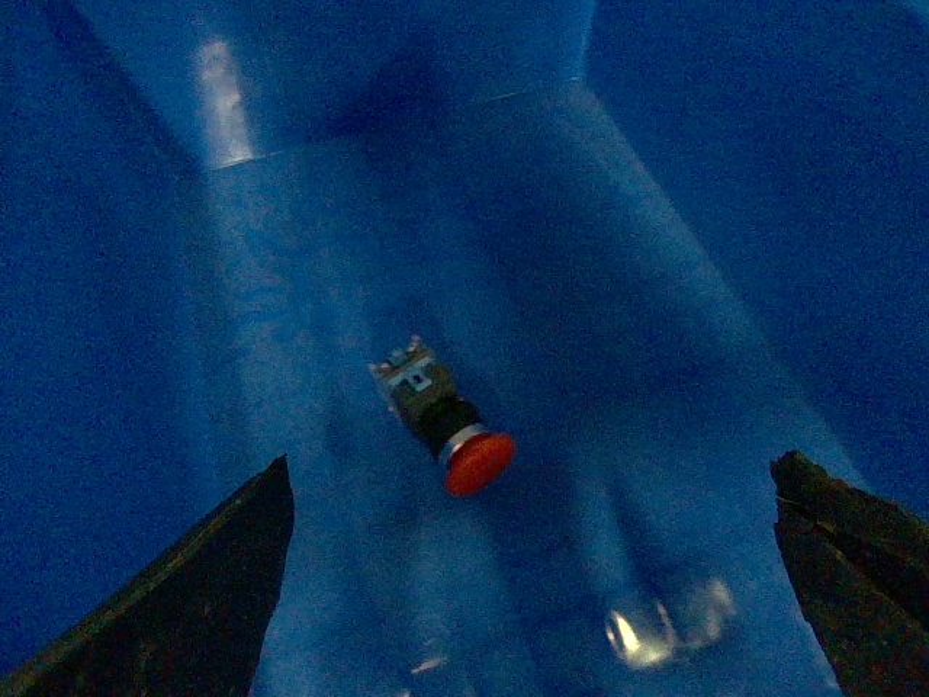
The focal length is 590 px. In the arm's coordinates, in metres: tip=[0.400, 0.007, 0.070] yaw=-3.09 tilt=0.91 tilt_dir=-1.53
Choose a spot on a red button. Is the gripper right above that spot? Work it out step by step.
Red button: pixel (482, 458)
Spot straight below the gripper: (496, 555)
Error right in the image: about -0.005 m
Error up in the image: about 0.039 m
Image right, in the arm's axes = (cos(yaw), sin(yaw)) = (cos(-3.09), sin(-3.09)) = (-0.999, -0.052)
Image up, in the arm's axes = (-sin(yaw), cos(yaw)) = (0.052, -0.999)
Move = error right * image right + error up * image up = -0.005 * (-0.999, -0.052) + 0.039 * (0.052, -0.999) = (0.007, -0.039) m
New position = tip + move = (0.400, 0.007) + (0.007, -0.039) = (0.407, -0.032) m
Length of the move = sqrt(0.007^2 + (-0.039)^2) = 0.040 m
Lined up (within 0.02 m)? 0.040 >= 0.02, so no
